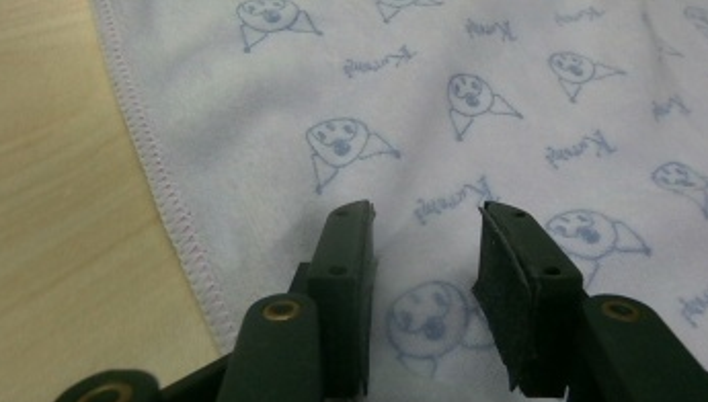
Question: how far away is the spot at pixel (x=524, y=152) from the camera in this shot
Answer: 0.175 metres

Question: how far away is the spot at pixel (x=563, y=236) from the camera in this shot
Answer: 0.155 metres

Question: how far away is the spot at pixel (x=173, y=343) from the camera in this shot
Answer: 0.105 metres

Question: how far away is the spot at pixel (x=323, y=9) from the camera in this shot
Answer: 0.197 metres

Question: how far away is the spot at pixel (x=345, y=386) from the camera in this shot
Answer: 0.078 metres

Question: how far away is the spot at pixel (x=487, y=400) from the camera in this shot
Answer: 0.096 metres

